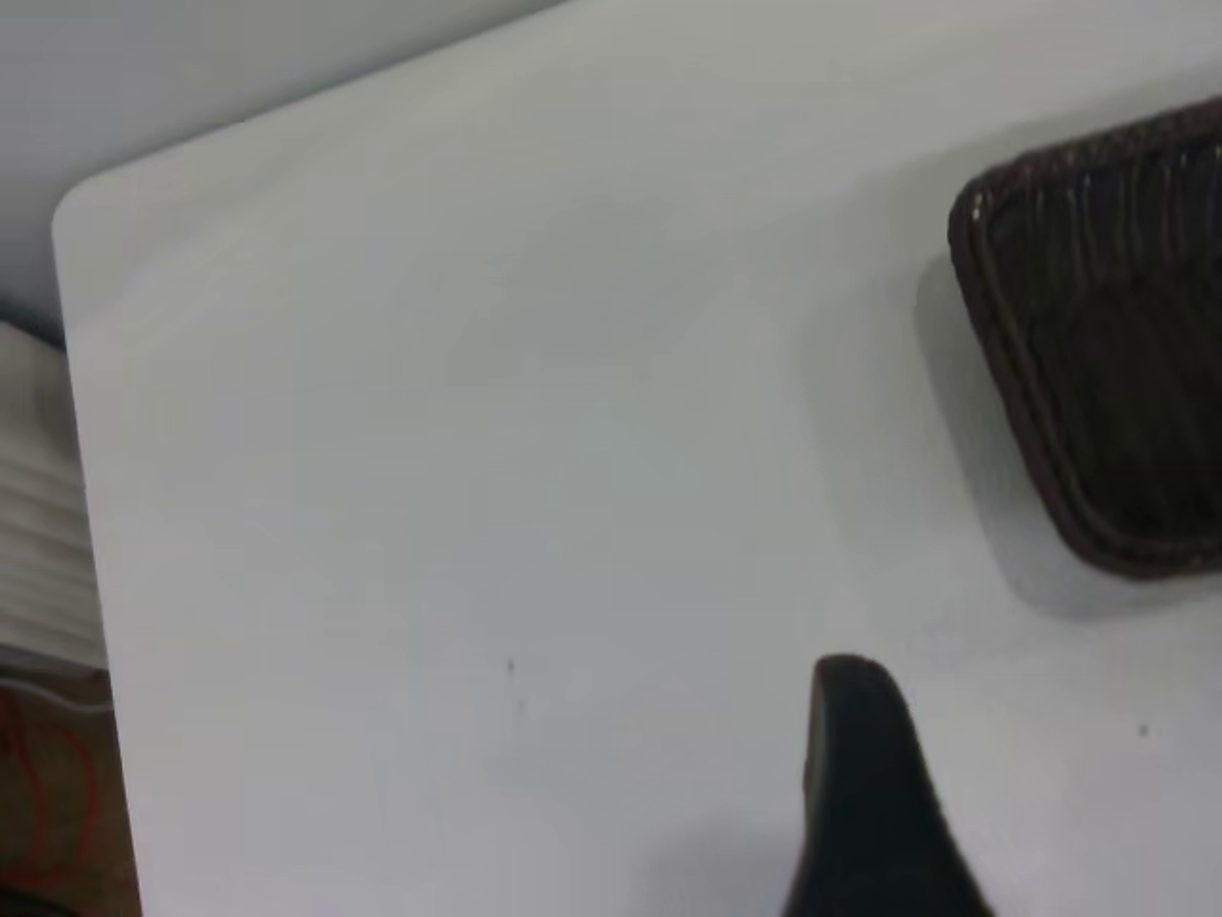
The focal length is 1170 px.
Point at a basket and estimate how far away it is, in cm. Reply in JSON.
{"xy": [1117, 365], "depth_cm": 56.2}
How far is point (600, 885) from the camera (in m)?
0.549
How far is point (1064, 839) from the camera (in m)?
0.519
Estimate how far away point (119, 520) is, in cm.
64.9
